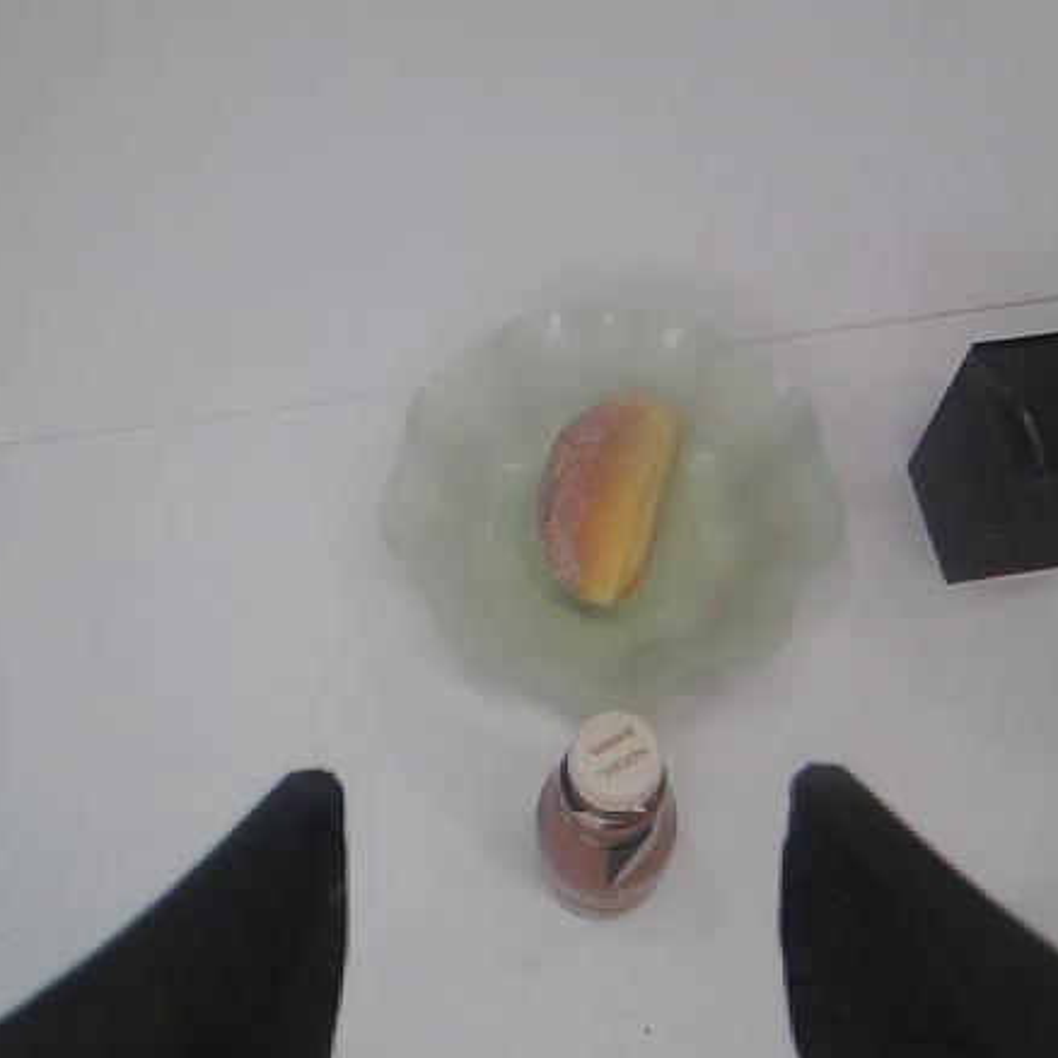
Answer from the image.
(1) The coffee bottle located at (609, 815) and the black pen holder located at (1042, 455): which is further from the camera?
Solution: The black pen holder.
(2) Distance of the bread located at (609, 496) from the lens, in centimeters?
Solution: ~55.8 cm.
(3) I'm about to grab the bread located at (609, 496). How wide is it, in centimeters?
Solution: ~5.8 cm.
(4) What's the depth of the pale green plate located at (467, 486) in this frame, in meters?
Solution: ~0.605 m.
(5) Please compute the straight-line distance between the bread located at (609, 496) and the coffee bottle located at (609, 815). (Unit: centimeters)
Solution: ~19.2 cm.
